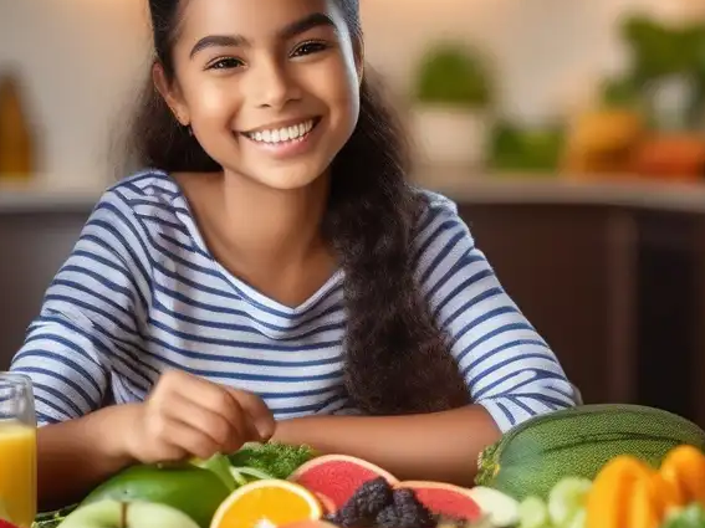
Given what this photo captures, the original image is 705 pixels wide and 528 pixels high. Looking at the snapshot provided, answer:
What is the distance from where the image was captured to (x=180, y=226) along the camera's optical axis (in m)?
2.12

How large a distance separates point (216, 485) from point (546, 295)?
11.8ft

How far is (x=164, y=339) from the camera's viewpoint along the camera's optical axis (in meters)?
2.10

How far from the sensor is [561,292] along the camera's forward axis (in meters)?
4.85

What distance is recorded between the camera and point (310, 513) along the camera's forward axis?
49.7 inches

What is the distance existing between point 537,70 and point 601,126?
1.56 feet

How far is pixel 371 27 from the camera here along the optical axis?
547cm

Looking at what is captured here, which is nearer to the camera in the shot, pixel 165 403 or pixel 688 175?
pixel 165 403

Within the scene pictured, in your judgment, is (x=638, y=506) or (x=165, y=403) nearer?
(x=638, y=506)

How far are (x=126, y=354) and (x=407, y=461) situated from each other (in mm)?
466

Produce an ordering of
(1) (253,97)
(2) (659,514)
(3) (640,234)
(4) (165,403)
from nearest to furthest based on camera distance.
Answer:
1. (2) (659,514)
2. (4) (165,403)
3. (1) (253,97)
4. (3) (640,234)

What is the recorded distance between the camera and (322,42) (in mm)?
1857

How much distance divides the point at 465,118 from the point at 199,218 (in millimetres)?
3264

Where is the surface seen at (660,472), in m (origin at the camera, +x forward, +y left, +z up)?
(1.19, -0.21, -0.14)

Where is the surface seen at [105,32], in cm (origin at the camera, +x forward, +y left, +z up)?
(535, 77, 72)

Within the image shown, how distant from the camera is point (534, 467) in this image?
142 cm

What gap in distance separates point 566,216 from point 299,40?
3048 millimetres

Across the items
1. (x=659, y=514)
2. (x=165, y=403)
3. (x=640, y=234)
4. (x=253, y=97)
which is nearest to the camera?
(x=659, y=514)

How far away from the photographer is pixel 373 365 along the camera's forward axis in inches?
80.7

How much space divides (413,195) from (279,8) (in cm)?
37

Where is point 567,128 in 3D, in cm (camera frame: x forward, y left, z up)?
(539, -67, 42)

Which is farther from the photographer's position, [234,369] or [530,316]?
[530,316]

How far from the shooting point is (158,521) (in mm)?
1119
